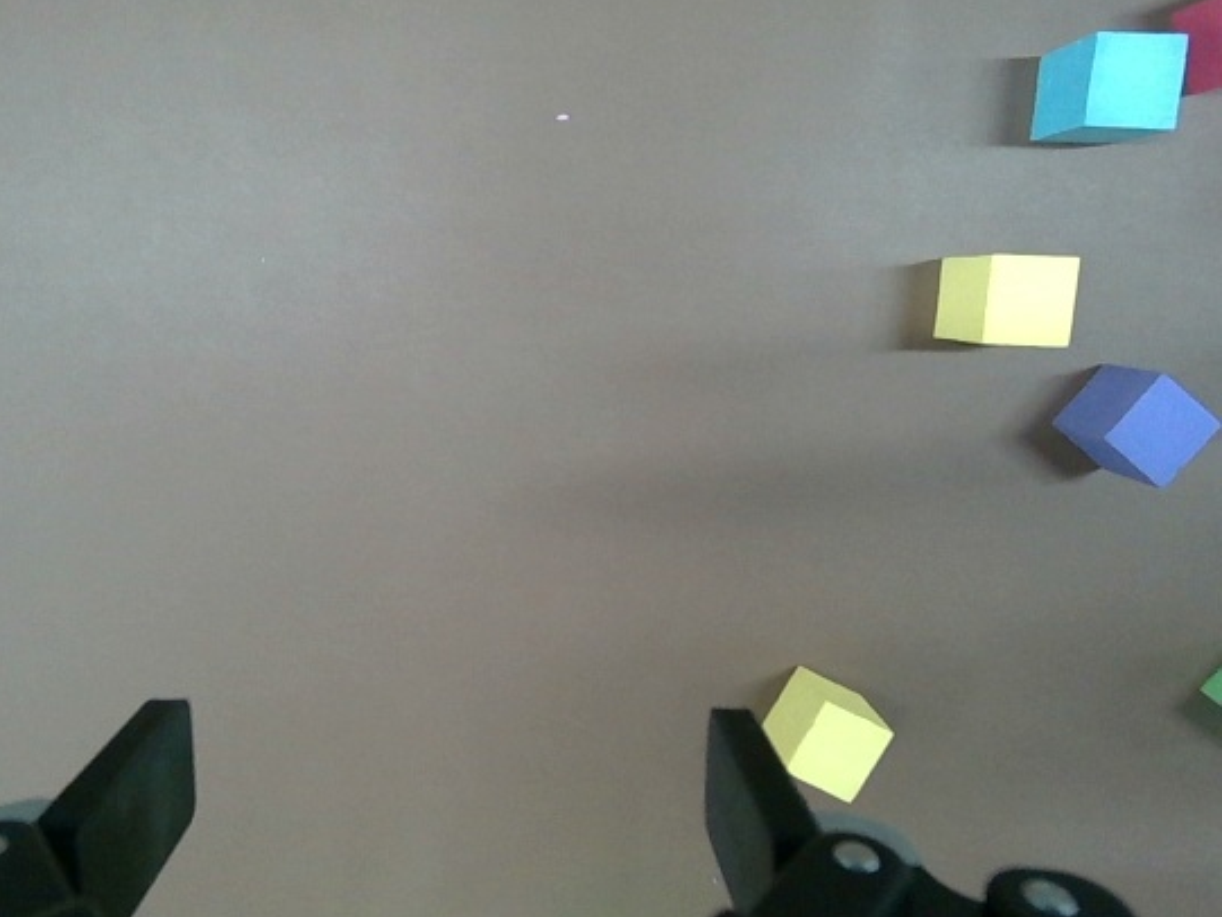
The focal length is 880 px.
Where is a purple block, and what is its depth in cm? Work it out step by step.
Position in the image: (1135, 421)
Edges: (1100, 465), (1173, 382)
Size in the image = sqrt((1173 - 1100)^2 + (465 - 382)^2) = 111 px
Actual size ≈ 7.4 cm
Depth = focal length * actual size / size in the image = 880 * 7.4 / 111 = 58.7 cm
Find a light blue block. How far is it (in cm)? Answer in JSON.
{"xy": [1110, 89], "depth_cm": 56.5}
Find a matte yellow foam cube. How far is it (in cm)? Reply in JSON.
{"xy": [827, 737], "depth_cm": 63.1}
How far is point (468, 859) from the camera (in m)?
0.704
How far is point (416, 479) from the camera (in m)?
0.654
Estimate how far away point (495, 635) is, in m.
0.675
